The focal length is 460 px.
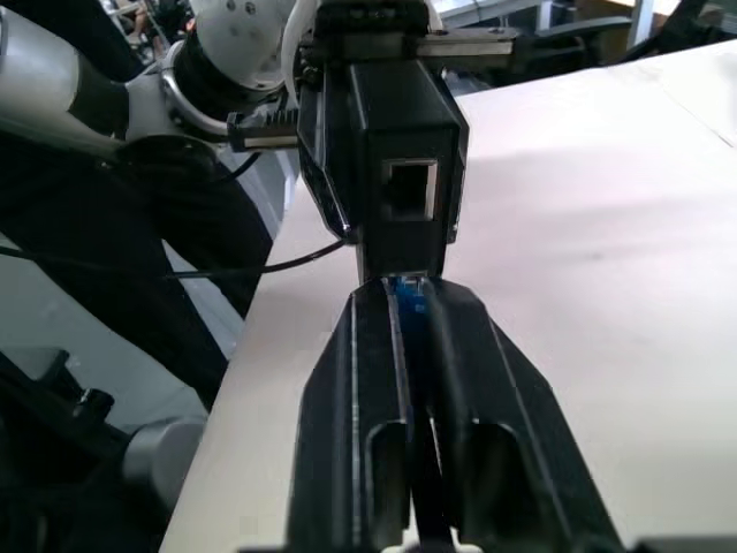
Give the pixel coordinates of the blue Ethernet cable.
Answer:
(405,297)

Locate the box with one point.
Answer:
[396, 184]

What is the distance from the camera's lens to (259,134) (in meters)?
0.15

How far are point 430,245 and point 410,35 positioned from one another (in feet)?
0.22

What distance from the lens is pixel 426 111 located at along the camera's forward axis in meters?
0.10

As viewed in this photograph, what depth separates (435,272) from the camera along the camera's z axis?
0.372ft

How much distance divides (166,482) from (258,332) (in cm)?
17.4

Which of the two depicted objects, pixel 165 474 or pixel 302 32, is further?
pixel 165 474

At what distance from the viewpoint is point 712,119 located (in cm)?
39.6

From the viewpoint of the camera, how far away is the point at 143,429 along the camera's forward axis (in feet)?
1.40

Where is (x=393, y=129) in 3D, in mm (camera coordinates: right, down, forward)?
(7, -31, 94)

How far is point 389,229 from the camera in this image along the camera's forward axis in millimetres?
105

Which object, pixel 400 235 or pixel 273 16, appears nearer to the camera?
pixel 400 235

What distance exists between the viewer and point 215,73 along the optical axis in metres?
0.26

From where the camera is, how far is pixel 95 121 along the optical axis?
26.6 centimetres

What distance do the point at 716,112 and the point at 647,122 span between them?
0.05 meters

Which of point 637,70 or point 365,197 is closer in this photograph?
point 365,197

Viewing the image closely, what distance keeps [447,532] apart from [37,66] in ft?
0.97

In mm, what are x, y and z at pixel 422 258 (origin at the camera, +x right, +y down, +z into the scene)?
(15, -4, 110)
